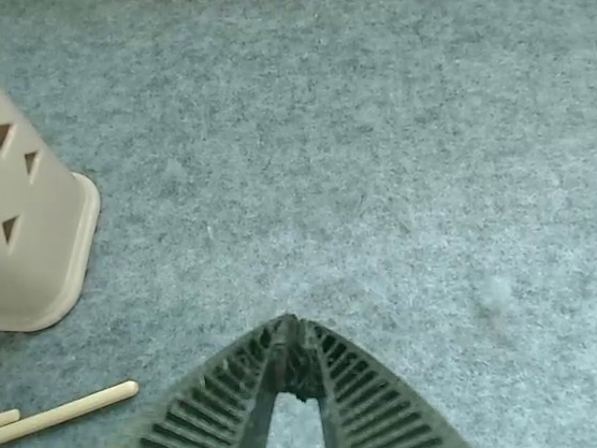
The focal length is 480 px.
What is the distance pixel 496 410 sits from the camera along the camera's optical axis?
172mm

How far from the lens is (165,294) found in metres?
0.202

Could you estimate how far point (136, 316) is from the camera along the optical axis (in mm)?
199

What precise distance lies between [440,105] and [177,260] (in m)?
0.145

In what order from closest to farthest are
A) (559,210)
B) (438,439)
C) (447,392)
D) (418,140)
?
1. (438,439)
2. (447,392)
3. (559,210)
4. (418,140)

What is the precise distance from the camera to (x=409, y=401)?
9.1 centimetres

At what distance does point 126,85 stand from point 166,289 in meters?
0.115

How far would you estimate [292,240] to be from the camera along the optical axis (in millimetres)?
209

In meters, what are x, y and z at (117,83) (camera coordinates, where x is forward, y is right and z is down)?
(0.255, -0.091, -0.071)

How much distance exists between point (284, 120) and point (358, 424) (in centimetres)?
17.5

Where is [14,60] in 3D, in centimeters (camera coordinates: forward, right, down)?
(26.7, -14.9, -8.6)

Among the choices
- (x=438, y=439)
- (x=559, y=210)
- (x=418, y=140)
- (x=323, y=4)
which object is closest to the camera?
(x=438, y=439)

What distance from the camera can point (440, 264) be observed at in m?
0.200

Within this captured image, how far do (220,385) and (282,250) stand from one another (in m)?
0.114

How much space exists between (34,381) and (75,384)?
0.016 m

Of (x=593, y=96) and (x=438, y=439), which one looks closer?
(x=438, y=439)

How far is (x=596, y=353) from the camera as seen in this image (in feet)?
0.586

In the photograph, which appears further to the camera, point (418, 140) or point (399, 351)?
point (418, 140)

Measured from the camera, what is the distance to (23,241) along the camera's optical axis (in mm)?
174

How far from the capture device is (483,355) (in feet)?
0.595

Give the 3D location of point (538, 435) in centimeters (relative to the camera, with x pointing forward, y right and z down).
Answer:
(16.7, 8.6, 7.6)

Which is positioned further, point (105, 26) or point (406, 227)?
point (105, 26)

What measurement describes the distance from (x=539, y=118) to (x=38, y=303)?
23.4 cm
